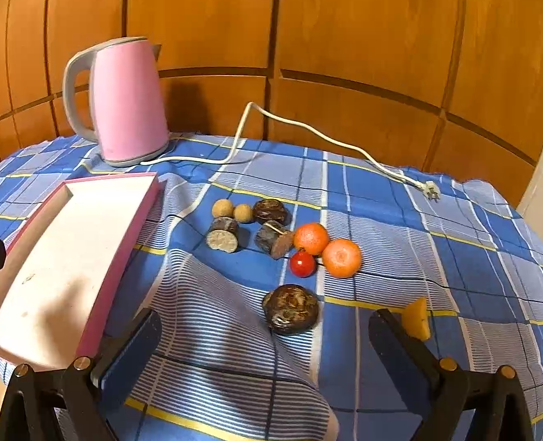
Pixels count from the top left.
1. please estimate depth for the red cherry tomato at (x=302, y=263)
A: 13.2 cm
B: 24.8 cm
B
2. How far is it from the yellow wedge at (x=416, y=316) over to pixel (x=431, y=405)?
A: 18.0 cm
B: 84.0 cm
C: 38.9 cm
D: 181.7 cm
A
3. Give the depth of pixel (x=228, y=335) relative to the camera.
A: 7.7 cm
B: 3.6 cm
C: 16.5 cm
C
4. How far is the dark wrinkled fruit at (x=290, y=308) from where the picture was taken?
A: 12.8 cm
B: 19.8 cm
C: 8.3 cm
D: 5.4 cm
B
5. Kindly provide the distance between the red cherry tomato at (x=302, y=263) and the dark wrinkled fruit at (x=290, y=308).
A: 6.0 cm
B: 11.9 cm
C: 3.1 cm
A
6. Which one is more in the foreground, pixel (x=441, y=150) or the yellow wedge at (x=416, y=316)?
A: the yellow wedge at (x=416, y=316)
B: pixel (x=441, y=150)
A
